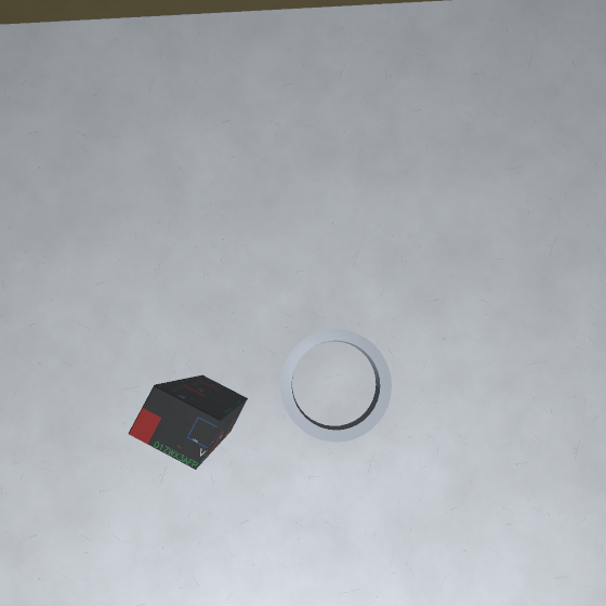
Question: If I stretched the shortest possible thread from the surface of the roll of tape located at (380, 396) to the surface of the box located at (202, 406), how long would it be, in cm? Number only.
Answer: 3.1

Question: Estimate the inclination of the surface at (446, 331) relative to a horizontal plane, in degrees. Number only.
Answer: 0

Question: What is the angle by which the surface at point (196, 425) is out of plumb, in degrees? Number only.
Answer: 90

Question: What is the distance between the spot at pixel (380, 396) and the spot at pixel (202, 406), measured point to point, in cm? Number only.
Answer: 16.8

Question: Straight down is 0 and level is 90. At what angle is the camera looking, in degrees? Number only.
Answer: 6

